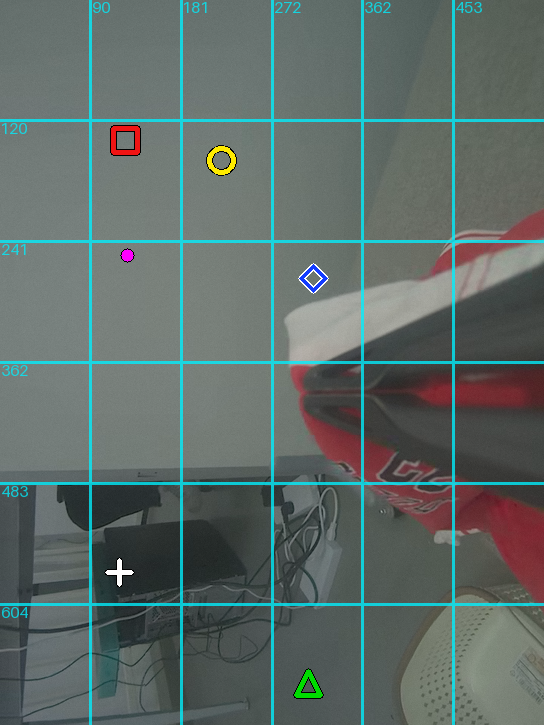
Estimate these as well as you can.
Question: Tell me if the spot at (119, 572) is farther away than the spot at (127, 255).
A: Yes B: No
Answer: A

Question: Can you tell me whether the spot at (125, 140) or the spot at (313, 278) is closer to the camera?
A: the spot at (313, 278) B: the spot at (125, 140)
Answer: B

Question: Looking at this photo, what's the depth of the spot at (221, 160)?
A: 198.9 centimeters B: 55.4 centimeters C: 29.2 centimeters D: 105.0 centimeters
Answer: B

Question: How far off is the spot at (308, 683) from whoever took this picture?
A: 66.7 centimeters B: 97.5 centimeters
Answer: B

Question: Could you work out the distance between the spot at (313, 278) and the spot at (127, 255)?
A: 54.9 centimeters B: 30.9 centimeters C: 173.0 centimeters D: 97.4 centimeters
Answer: B

